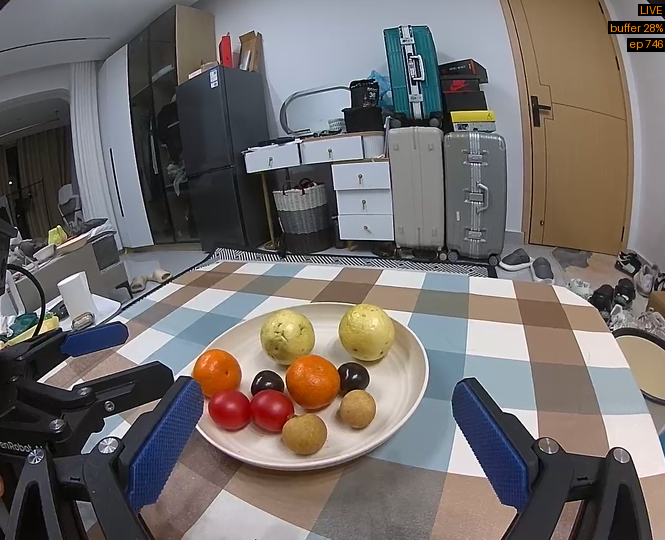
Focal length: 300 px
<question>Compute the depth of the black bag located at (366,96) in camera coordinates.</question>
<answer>Roughly 5 feet.</answer>
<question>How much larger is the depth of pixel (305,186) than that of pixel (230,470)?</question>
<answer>by 6 feet</answer>
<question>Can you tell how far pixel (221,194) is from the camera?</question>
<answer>About 7 feet.</answer>
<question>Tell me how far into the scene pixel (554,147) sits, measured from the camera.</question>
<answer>Its depth is about 5 feet.</answer>
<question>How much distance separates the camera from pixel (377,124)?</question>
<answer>Looks like 5 feet.</answer>
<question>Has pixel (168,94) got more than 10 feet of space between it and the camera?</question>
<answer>no</answer>
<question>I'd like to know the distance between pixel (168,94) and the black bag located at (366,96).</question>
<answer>Around 6 feet.</answer>
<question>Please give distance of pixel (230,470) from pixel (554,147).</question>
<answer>Somewhere around 8 feet.</answer>
